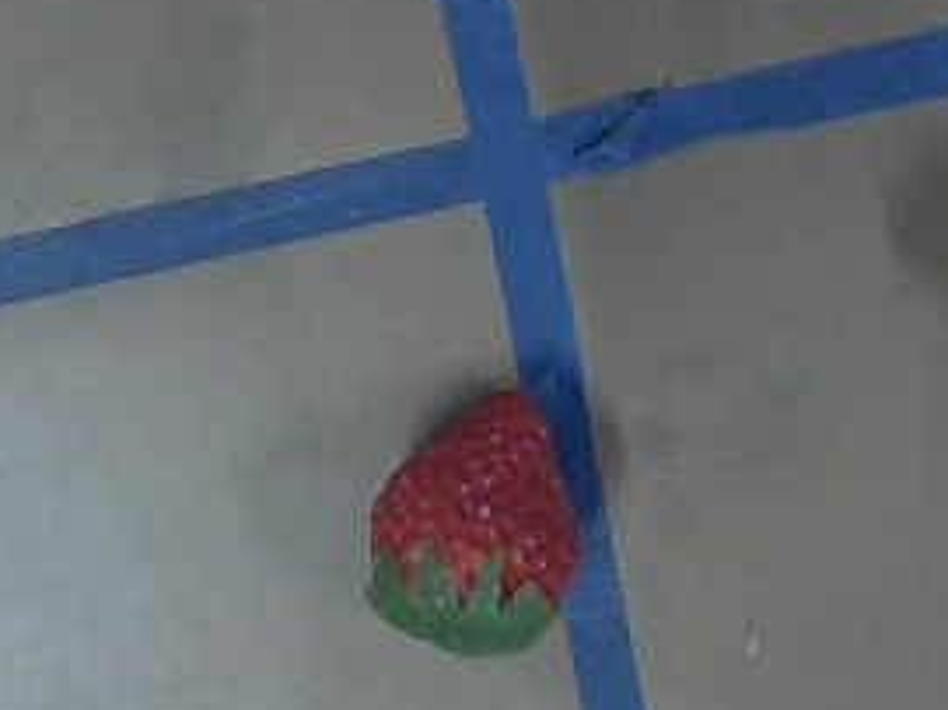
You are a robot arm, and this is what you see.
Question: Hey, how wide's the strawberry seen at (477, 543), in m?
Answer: 0.029 meters

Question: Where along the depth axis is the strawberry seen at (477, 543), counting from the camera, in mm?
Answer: 228 millimeters

